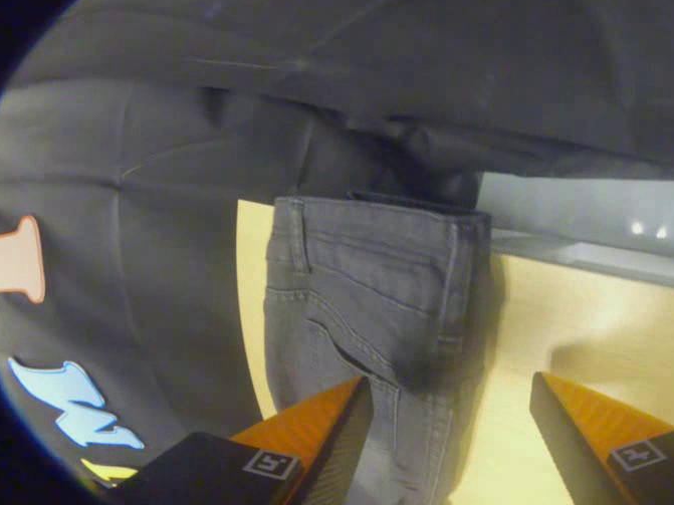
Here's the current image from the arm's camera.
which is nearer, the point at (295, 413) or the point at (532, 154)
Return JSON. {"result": "point at (295, 413)"}
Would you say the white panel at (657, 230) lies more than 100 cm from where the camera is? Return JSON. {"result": false}
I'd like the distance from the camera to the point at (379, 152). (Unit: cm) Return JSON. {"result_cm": 75.3}
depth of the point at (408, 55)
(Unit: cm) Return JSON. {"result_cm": 31.5}
